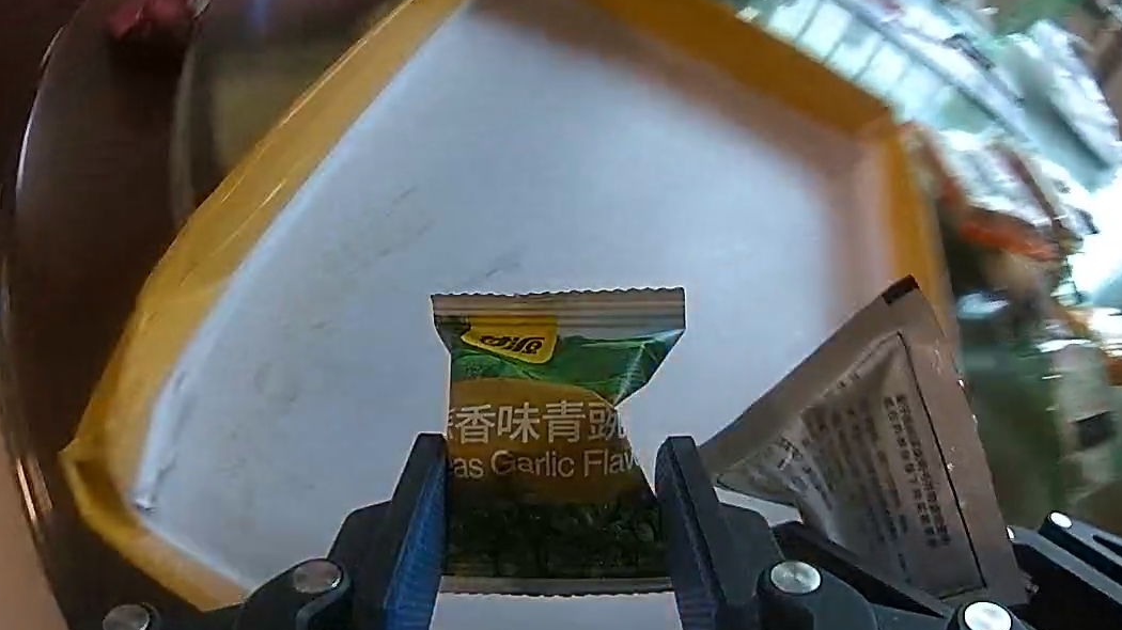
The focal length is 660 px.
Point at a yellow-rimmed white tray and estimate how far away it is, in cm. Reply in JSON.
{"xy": [560, 116], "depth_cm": 25.8}
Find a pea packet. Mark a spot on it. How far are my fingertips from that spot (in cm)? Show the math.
Where the fingertips would meet: pixel (553, 452), depth: about 13.1 cm
Pea packet: pixel (554, 506), depth: about 11.1 cm
Forward = object depth - fingertip depth = 11.1 - 13.1 = -2.0 cm
Right of the fingertips: about 0.0 cm
Down from the fingertips: about 0.5 cm
Straight-line distance = sqrt(forward^2 + right^2 + down^2) = sqrt((-2.0)^2 + 0.0^2 + 0.5^2) = 2.1 cm
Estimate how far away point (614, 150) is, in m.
0.257
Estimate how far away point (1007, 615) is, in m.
0.060
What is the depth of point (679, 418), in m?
0.193
